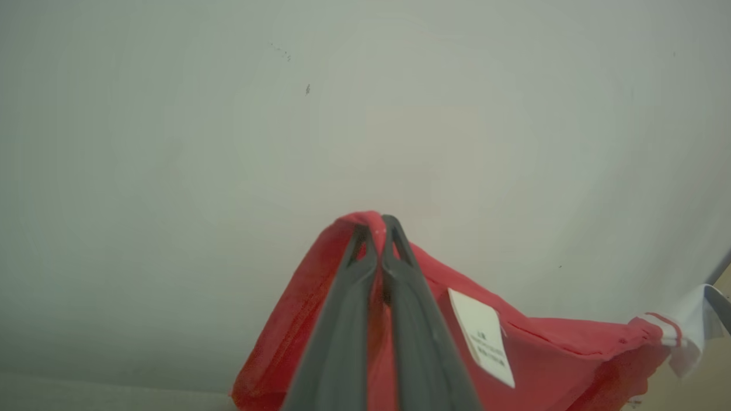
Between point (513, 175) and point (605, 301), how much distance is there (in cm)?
50.3

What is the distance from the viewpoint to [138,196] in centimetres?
25.2

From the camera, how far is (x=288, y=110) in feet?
0.91

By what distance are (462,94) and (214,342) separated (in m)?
0.42

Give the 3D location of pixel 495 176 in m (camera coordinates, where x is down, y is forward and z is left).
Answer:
(-0.041, 0.395, -0.184)

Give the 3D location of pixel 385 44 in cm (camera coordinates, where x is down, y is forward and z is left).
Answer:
(-16.4, 29.0, -2.0)

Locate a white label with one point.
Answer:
(481, 335)

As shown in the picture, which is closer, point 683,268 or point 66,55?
point 66,55

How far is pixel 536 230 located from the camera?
46.4 cm

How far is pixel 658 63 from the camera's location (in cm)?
43.8

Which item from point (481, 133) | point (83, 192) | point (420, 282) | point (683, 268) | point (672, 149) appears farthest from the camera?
point (683, 268)

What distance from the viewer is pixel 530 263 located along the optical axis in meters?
0.49

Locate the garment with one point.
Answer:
(553,355)

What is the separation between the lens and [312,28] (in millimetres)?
263

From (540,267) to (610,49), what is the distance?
35.6 cm

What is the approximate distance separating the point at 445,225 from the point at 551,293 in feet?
1.09

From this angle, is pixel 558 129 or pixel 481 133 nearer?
pixel 481 133

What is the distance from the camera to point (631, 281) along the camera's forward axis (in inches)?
25.51

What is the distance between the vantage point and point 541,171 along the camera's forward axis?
423 mm
